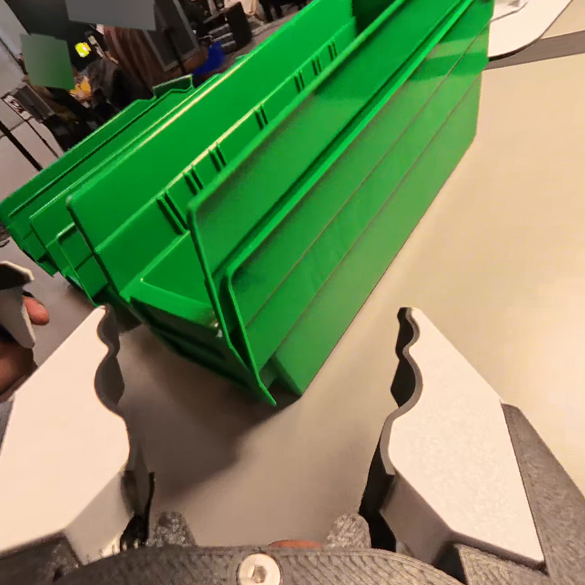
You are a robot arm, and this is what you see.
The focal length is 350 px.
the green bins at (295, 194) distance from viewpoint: 5.8 inches
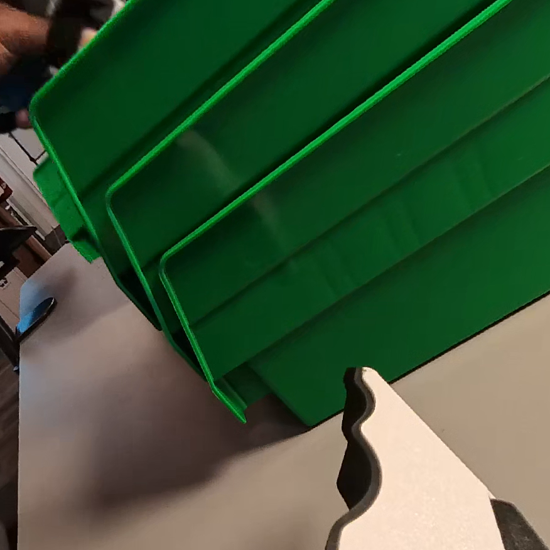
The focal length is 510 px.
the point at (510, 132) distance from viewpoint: 7.2 inches
